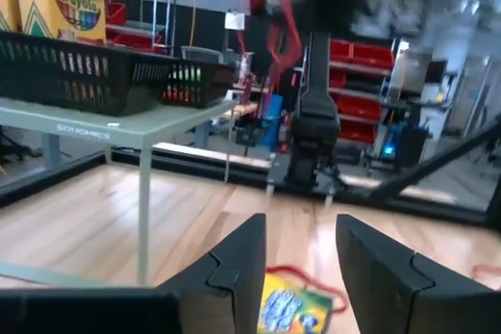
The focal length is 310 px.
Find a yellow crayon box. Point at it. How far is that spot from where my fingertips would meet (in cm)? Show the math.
Where the fingertips would meet: at (303, 230), depth: about 11.0 cm
Yellow crayon box: at (65, 19), depth: about 26.3 cm
Ahead = object depth - fingertip depth = 26.3 - 11.0 = 15.3 cm
Right of the fingertips: about -18.9 cm
Down from the fingertips: about -15.2 cm
Total distance = sqrt(ahead^2 + right^2 + down^2) = sqrt(15.3^2 + (-18.9)^2 + (-15.2)^2) = 28.7 cm
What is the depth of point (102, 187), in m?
0.477
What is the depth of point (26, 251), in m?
0.312
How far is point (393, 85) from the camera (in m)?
3.714
